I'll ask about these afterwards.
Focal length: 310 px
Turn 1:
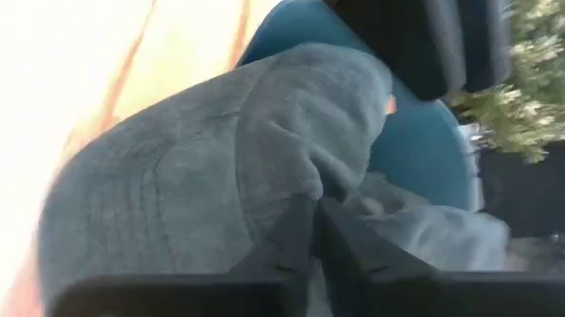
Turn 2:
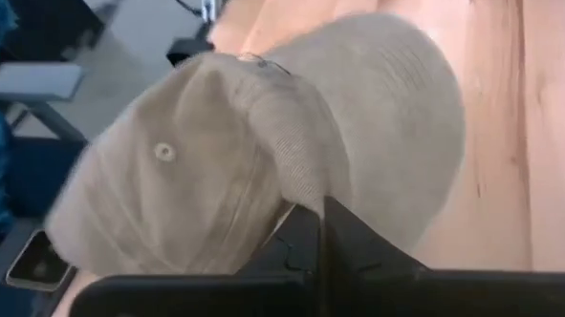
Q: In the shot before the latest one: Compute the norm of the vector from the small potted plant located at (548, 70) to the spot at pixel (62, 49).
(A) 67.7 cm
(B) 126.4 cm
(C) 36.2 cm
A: (C) 36.2 cm
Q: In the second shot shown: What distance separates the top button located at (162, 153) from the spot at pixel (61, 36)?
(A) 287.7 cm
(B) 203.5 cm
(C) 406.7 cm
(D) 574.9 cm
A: (B) 203.5 cm
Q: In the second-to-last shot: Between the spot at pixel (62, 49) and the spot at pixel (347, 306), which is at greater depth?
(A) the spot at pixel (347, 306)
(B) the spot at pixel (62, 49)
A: (B) the spot at pixel (62, 49)
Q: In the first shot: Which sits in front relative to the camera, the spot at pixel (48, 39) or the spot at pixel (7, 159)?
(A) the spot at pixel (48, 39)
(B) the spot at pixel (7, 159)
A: (B) the spot at pixel (7, 159)
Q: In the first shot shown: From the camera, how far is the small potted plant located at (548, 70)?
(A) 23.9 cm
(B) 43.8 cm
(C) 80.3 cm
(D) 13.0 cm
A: (A) 23.9 cm
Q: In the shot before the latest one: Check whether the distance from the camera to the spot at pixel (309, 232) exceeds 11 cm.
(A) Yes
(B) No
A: (B) No
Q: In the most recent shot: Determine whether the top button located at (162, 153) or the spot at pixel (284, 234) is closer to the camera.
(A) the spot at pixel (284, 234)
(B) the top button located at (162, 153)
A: (A) the spot at pixel (284, 234)
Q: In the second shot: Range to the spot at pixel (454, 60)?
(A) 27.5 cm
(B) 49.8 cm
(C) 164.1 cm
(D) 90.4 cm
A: (A) 27.5 cm
